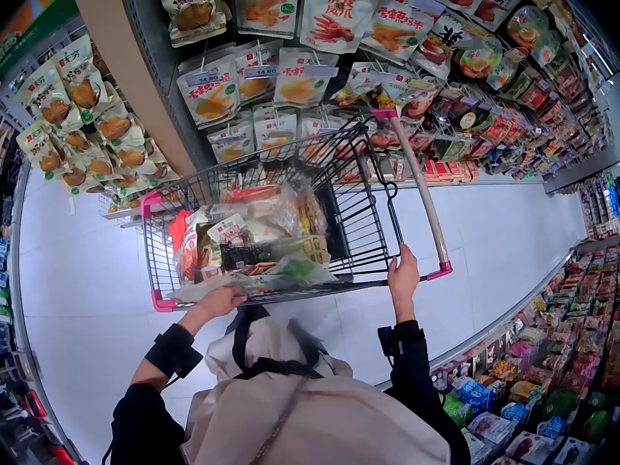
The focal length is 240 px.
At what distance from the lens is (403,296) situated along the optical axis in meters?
0.478

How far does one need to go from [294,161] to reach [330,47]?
83.9 cm

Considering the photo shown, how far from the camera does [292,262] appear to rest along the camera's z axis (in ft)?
2.433

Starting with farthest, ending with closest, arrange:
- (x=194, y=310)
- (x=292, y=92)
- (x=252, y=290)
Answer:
(x=252, y=290), (x=292, y=92), (x=194, y=310)

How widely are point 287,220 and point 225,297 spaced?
0.394 m

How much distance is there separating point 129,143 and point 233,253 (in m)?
0.460

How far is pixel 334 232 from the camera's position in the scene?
2.613ft

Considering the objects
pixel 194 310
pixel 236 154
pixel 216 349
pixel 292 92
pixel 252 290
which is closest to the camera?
pixel 194 310

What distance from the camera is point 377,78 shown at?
62.4 centimetres

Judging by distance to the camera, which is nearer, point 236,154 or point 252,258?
point 252,258

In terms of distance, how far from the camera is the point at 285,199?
2.802ft

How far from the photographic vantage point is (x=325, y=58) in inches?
22.18

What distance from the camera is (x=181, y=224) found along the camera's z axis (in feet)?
2.497

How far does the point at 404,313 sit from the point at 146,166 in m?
0.755

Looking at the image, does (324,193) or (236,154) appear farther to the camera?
(236,154)

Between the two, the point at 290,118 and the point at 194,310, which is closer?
the point at 194,310

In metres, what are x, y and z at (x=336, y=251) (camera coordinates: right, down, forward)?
(0.091, 0.065, 0.812)

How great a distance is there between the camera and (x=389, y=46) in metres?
0.487

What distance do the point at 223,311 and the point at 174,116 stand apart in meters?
0.502

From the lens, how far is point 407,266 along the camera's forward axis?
50.2 centimetres

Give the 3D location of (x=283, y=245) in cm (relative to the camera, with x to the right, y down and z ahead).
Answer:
(-8.2, 4.0, 74.4)

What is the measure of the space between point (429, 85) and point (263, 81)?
552 millimetres

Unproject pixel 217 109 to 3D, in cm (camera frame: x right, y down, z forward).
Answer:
(-28.7, -38.9, 63.8)
